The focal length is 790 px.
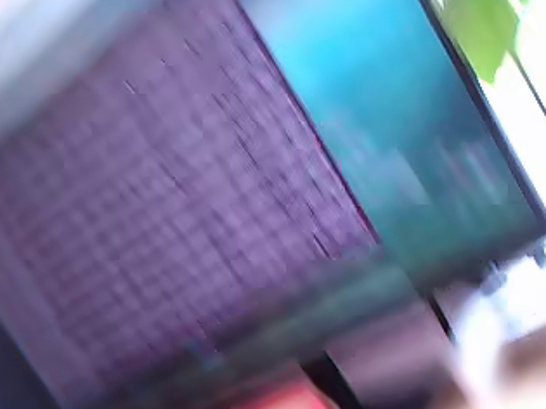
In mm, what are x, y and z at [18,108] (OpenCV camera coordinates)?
(-180, -67, 597)

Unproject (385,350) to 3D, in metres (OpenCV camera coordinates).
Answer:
(0.103, 0.135, 0.713)

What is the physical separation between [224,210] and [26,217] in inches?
6.87

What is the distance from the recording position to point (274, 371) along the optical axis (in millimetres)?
579

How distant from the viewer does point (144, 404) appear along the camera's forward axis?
2.130ft

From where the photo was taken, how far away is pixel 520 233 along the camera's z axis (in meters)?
0.467

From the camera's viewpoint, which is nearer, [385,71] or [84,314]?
[385,71]

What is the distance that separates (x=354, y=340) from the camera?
543 mm

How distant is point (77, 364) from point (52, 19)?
0.278 meters

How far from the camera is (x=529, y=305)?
0.587 metres

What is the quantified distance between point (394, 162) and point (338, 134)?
0.039 metres

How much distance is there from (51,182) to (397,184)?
0.880ft

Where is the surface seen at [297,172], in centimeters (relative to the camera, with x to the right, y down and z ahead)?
(1.6, -2.1, 51.7)

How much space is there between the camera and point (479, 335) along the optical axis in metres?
0.596

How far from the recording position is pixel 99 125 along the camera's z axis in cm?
57.2

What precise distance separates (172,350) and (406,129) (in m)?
0.265

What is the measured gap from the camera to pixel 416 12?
45.4cm

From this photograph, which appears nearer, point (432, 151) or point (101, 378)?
point (432, 151)

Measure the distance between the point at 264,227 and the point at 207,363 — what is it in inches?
5.19

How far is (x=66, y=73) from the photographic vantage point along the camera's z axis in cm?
56.8
